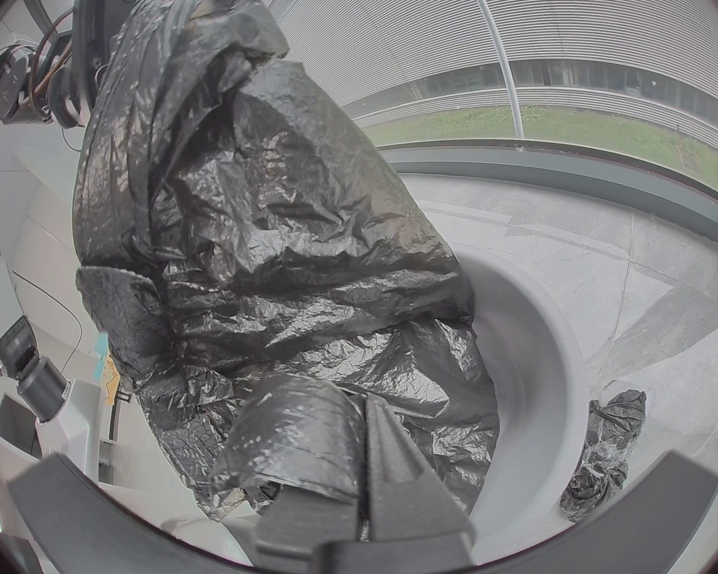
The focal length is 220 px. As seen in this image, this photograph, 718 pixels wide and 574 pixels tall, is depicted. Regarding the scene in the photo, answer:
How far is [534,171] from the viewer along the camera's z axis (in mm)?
330

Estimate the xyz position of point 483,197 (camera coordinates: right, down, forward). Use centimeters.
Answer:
(27.0, -19.3, 41.9)

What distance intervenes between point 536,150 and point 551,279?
282mm

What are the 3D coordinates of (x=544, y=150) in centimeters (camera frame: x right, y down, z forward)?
(38.3, -27.8, 32.1)

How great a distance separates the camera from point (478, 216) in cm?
41.0

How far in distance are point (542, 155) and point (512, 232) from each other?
0.186m

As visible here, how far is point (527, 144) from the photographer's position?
34.5 cm

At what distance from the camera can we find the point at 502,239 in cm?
36.0

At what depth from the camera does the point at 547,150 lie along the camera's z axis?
0.317 metres

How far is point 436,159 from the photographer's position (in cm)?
49.7

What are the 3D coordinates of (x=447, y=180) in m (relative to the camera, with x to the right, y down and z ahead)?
(0.224, -0.269, 0.500)

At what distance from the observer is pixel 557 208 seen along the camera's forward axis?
31.0cm

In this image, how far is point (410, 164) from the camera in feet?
1.835

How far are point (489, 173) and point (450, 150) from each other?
12.9 cm

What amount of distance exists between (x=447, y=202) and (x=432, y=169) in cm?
12.7

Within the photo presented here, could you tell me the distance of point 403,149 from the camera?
23.73 inches
